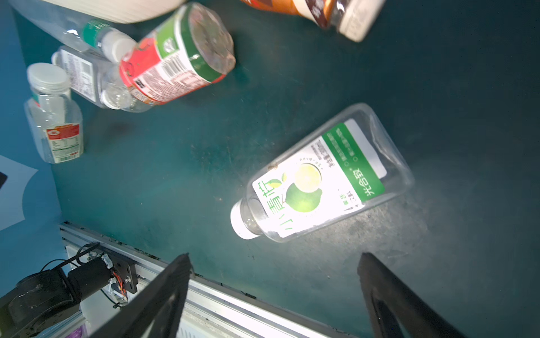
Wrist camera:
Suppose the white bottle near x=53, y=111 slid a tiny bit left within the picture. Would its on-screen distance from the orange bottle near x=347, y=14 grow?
Yes

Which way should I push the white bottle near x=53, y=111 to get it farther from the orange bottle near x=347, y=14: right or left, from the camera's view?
Left

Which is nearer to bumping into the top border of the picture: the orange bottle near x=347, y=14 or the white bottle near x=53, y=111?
The orange bottle

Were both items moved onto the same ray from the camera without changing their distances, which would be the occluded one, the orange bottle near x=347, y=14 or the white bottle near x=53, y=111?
The white bottle

